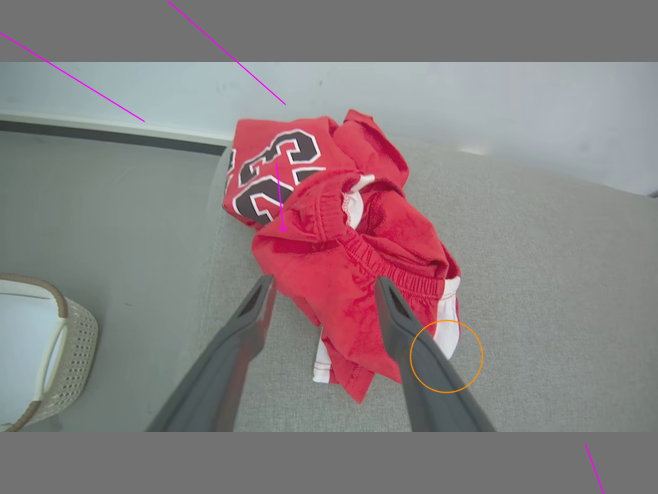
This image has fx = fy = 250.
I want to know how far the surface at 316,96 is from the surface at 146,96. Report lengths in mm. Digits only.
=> 359
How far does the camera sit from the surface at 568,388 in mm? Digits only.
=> 270
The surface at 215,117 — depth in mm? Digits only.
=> 530
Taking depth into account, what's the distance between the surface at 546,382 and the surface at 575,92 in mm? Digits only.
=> 481
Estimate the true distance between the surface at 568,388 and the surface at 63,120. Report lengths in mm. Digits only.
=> 1074
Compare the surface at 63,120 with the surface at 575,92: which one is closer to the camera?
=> surface at 575,92
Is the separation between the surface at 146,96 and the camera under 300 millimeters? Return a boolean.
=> False
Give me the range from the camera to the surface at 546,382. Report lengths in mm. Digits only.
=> 270
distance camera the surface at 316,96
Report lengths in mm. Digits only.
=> 472
